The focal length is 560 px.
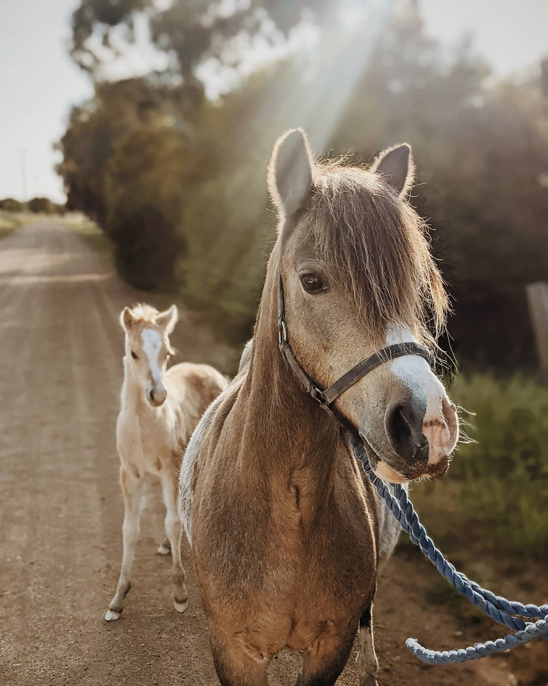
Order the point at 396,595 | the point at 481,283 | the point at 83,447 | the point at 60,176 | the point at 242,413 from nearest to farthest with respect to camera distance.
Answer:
1. the point at 242,413
2. the point at 396,595
3. the point at 83,447
4. the point at 481,283
5. the point at 60,176

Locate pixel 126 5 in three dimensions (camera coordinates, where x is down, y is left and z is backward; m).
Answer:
(-13.84, 6.08, -22.88)

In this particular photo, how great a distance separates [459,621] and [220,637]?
2.58m

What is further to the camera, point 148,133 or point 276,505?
point 148,133

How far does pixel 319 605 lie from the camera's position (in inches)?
79.9

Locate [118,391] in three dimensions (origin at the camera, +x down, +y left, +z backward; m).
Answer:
(0.75, 2.38, -8.54)

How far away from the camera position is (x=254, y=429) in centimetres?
203

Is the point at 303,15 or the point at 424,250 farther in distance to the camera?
the point at 303,15

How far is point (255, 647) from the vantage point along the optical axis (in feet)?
6.87

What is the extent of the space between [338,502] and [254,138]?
11.8m

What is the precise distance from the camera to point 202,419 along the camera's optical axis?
3.32 m

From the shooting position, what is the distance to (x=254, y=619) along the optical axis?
6.61 ft

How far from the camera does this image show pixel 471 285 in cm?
980

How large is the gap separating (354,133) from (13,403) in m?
6.62

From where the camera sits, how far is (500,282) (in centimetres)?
984

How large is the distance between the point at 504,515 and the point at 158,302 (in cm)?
1160

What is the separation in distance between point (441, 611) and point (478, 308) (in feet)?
23.0

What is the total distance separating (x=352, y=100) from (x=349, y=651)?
30.7ft

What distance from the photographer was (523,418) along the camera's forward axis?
6.41 m

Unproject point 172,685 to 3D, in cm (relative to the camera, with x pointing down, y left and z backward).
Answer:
(193, 57, -315)

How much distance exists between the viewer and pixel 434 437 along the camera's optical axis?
1395mm

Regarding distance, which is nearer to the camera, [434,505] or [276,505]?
[276,505]

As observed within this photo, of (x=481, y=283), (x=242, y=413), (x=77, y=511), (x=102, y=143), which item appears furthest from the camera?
(x=102, y=143)
